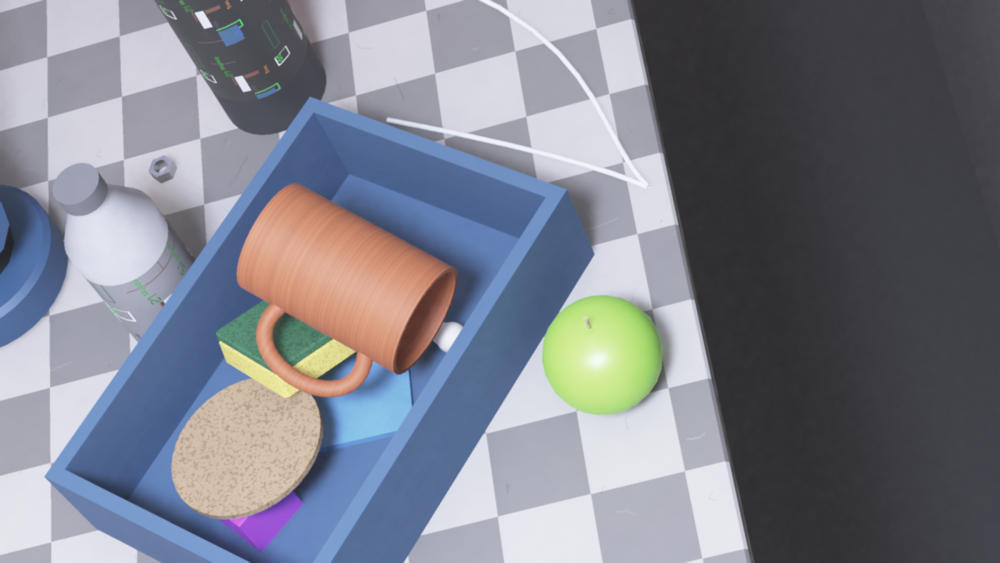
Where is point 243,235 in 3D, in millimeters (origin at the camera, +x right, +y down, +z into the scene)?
(-164, -29, 1351)

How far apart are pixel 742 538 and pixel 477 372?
0.186 meters

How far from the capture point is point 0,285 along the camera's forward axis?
1.418 meters

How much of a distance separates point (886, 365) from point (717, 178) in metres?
0.286

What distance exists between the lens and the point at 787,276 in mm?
2099

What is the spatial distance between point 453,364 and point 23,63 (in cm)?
50.9

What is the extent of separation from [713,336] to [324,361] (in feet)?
2.800

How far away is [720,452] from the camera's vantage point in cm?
124.9

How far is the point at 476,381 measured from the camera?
1269 mm

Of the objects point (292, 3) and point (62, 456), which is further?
point (292, 3)

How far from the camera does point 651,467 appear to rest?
4.119 ft

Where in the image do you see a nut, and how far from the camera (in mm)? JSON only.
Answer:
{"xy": [161, 164], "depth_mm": 1477}

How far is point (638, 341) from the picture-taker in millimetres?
1238

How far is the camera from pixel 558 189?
1.286m

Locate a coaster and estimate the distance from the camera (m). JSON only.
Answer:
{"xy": [246, 450], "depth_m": 1.281}

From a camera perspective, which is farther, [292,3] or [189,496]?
[292,3]

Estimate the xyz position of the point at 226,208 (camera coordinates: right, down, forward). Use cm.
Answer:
(-18.7, -5.0, 144.6)

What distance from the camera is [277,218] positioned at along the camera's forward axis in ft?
4.106

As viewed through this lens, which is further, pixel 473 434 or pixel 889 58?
pixel 889 58
